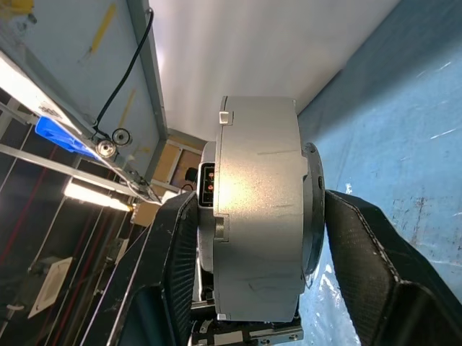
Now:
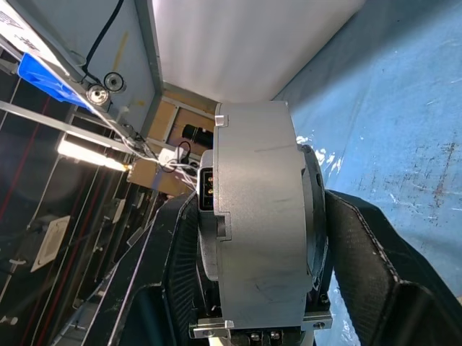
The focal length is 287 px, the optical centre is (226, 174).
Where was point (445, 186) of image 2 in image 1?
[418, 237]
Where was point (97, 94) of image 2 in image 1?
[106, 147]
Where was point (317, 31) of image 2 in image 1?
[307, 84]
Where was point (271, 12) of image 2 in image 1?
[264, 69]
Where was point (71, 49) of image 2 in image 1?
[84, 112]
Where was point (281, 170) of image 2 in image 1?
moved
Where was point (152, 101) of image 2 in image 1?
[156, 147]
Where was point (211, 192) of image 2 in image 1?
on the gripper
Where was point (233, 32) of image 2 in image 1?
[231, 86]
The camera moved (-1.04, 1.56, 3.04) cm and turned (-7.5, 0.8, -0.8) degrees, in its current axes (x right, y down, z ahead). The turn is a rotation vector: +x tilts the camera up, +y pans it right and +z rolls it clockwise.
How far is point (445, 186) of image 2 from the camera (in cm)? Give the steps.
Match in image 1: (418, 237)
Lens distortion: small
With the camera's turn undone = (418, 237) rotated by (7.5, -0.8, 0.8) degrees = (408, 201)
Disparity in x = 408 - 445 = -37 px
Pixels from centre = 408 - 226 = 182 px
Depth = (focal length · move right - pixels from centre · move ahead) / disparity = (287 · (-1.04) - 182 · 3.04) / (-37) = (-298.48 - 553.28) / (-37) = -851.76 / (-37) = 23.0 cm
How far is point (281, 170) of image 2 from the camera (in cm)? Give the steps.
Match in image 1: it moved, so can't triangulate
Depth ≈ 8.7 cm
